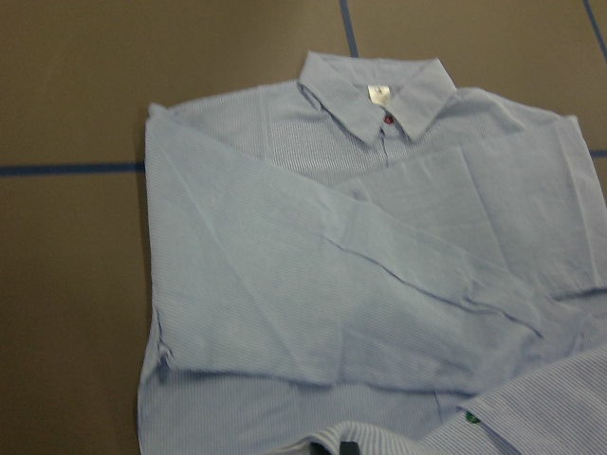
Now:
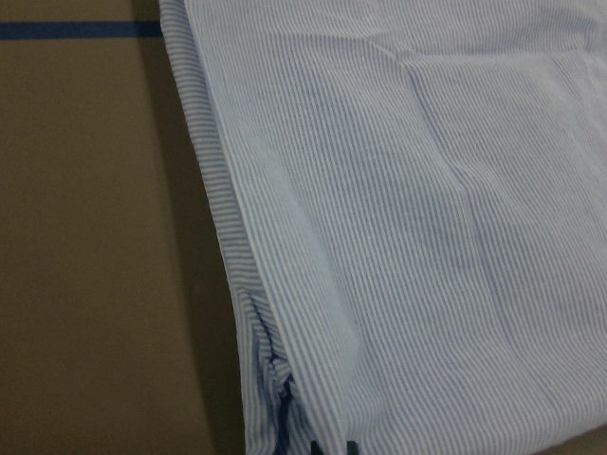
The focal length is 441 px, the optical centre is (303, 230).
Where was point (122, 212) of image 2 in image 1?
[113, 275]
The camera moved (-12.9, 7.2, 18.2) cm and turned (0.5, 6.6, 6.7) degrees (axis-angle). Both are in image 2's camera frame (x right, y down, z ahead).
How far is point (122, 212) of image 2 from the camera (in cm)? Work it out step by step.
Match in image 1: (113, 275)
Lens distortion: small
With the camera's turn undone = (113, 275) rotated by (-0.5, -6.6, -6.7) degrees = (57, 308)
Shift in y = 308 − 212 = 96 px
Pixels from centre = 308 − 230 = 78 px
Depth = (focal length × move down − pixels from centre × move ahead) / shift = (441 × 7.2 − 78 × 18.2) / 96 = (3175.2 − 1419.6) / 96 = 1755.6 / 96 = 18.3 cm
